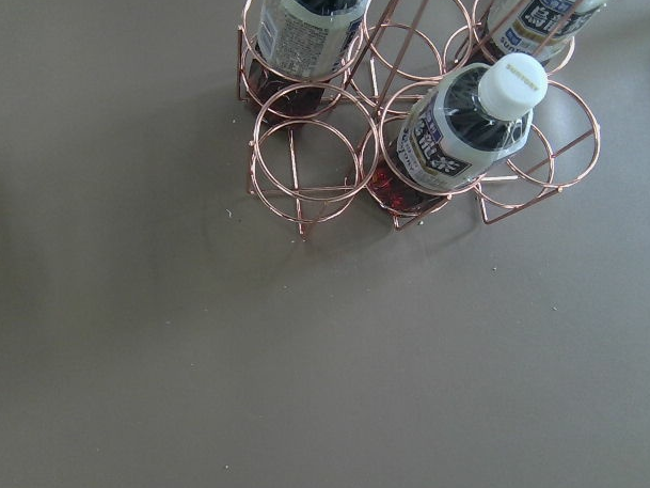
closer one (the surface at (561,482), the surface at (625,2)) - The surface at (561,482).
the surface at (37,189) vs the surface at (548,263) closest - The surface at (37,189).
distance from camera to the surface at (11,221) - 39.8 cm.
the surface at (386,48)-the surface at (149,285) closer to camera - The surface at (149,285).
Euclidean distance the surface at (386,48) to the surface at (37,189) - 34.1 cm.
